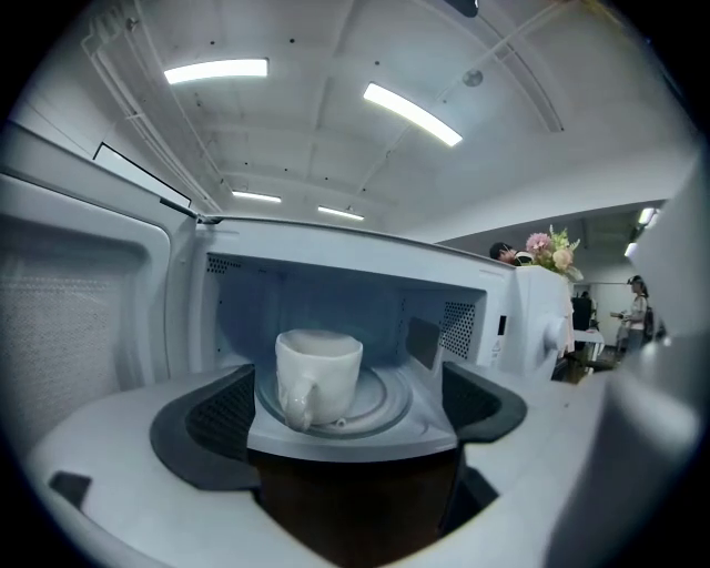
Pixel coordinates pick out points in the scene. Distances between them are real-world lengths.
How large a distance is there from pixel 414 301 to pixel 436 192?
4200 millimetres

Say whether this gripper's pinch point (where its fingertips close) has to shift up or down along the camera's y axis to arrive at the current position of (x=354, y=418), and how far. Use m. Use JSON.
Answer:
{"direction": "down", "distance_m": 0.113}

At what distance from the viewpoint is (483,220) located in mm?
2438

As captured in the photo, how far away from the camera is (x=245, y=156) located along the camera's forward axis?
3.153 meters

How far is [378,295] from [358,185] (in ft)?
15.976

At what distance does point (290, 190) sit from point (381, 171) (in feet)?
9.011

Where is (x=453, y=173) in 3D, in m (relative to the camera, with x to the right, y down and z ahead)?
(2.107, -2.378, 2.915)

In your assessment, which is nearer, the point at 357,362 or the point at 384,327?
the point at 357,362

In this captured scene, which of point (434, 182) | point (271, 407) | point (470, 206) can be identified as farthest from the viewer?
point (434, 182)

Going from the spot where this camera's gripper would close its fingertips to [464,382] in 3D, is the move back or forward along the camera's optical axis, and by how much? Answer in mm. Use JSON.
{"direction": "back", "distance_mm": 32}

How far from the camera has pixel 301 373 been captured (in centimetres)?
14.0

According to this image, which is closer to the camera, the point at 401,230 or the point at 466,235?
the point at 466,235

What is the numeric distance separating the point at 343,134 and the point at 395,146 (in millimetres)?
1047

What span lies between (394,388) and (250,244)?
0.282 meters

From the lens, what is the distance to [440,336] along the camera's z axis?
0.734 feet

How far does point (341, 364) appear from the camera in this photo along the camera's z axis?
0.516 ft

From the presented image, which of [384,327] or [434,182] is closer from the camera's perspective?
[384,327]

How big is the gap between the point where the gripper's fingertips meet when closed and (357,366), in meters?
0.080

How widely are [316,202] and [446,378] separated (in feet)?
18.908

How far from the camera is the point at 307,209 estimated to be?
196.31 inches

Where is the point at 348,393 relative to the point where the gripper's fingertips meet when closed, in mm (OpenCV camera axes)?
(-15, 70, 59)

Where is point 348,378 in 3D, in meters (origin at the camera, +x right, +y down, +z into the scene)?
(-0.007, 0.102, 0.166)

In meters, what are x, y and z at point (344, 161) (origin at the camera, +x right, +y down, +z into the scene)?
(-0.248, -2.885, 3.418)

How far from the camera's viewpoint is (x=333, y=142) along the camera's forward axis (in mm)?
2841

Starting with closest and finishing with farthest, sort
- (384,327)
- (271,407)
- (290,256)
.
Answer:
(290,256) < (271,407) < (384,327)

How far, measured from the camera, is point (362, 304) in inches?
15.34

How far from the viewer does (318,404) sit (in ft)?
0.464
